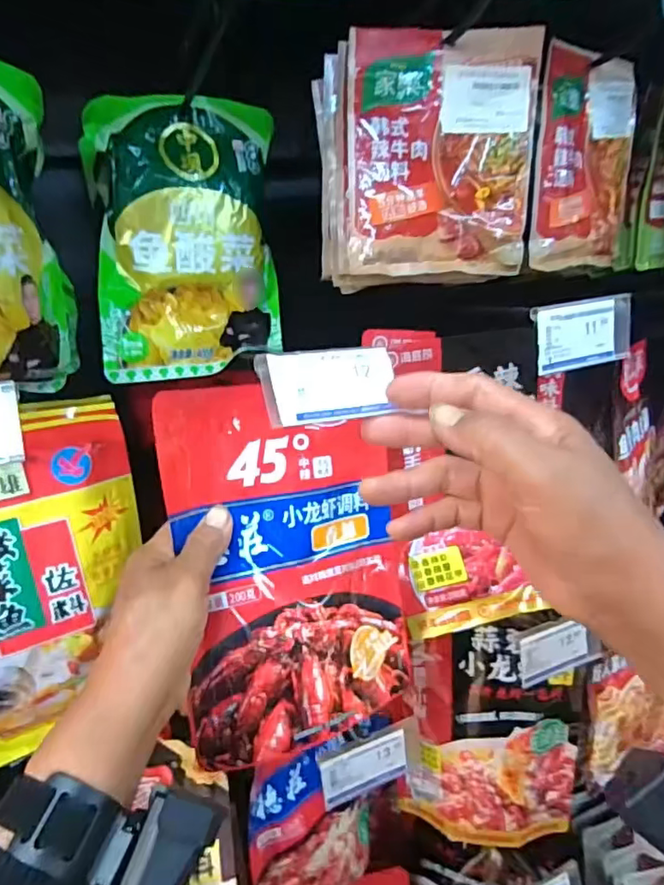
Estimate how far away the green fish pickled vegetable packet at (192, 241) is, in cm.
46.0
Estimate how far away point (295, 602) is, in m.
0.403
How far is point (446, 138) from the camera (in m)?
0.385
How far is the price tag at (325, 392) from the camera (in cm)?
31.4
